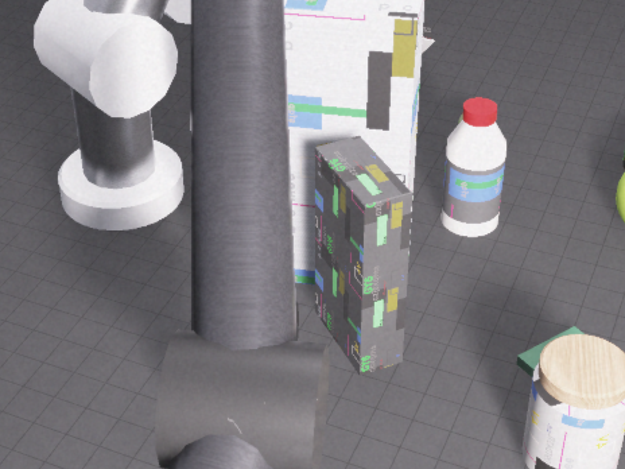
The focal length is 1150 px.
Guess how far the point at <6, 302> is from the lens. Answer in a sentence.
It's 103.7 centimetres away.

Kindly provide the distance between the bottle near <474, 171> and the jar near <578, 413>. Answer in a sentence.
I'd say 30.8 centimetres.

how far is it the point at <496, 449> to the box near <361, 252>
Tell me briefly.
Close to 18.4 centimetres.

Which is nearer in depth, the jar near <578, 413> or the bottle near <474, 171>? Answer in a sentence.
The jar is closer.

